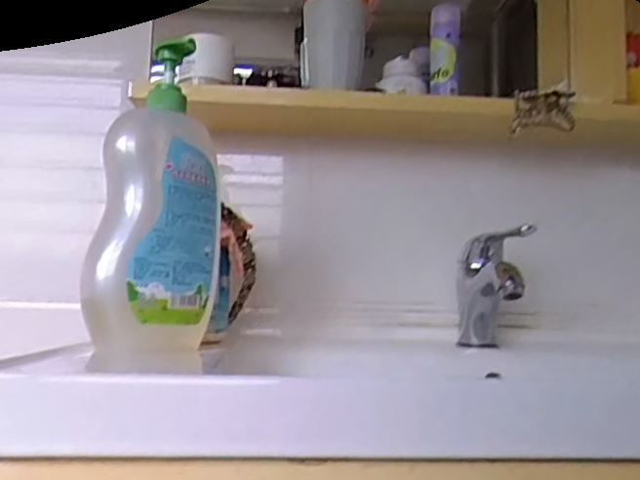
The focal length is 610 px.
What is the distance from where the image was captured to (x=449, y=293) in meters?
0.742

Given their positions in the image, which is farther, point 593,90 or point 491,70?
point 491,70

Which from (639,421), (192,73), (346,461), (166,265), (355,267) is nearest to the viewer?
(346,461)

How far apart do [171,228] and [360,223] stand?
35.6cm

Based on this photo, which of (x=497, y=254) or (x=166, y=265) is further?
(x=497, y=254)

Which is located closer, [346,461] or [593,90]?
[346,461]

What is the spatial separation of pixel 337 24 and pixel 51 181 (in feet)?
1.403

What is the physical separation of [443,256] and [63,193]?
50.3cm

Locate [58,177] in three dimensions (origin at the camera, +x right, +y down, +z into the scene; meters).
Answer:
(-0.348, -0.084, 0.806)

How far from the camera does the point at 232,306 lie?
665 mm

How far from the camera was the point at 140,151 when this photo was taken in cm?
52.3

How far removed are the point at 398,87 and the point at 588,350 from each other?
0.511m

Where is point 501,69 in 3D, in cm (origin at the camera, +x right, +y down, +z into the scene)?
(65.0, -60.8, 216.3)

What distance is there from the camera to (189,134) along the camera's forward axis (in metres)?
0.540

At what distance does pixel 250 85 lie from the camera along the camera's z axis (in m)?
0.701

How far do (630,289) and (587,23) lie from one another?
35.3 cm

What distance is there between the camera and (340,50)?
2.302ft

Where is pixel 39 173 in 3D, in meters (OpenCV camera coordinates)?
(-0.373, -0.089, 0.805)

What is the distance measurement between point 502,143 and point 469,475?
48.9cm

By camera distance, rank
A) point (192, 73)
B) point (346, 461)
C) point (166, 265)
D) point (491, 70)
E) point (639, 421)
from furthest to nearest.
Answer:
point (491, 70) > point (639, 421) > point (192, 73) > point (166, 265) > point (346, 461)

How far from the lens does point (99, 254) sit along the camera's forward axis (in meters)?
0.494

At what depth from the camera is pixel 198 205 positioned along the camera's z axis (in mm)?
530

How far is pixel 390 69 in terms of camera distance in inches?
30.10
